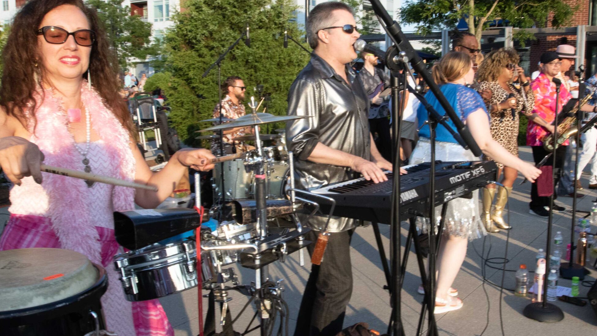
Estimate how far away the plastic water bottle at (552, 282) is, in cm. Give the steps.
Edge pixels: (553, 268), (550, 301)
Real span parallel to the image plane ≈ 26.0 cm
Span in pixels = √((553 − 550)² + (301 − 268)²) = 33 px
Focal length ≈ 530 px
Distance = focal length × real span ÷ span in pixels = 530 × 26.0 ÷ 33 = 417.6 cm
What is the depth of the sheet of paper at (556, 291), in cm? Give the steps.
Edge pixels: (529, 289), (571, 292)
Real span parallel to the image plane ≈ 34.2 cm
Span in pixels = √((571 − 529)² + (292 − 289)²) = 42 px
Distance = focal length × real span ÷ span in pixels = 530 × 34.2 ÷ 42 = 431.6 cm
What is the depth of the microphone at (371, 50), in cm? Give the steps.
Edge pixels: (353, 43), (385, 54)
Real span parallel to the image plane ≈ 15.4 cm
Span in pixels = √((385 − 353)² + (54 − 43)²) = 34 px
Distance = focal length × real span ÷ span in pixels = 530 × 15.4 ÷ 34 = 240.1 cm
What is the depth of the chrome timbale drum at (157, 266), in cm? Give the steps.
Edge pixels: (121, 281), (209, 255)
Real span parallel to the image plane ≈ 30.3 cm
Span in pixels = √((209 − 121)² + (281 − 255)²) = 92 px
Distance = focal length × real span ÷ span in pixels = 530 × 30.3 ÷ 92 = 174.6 cm
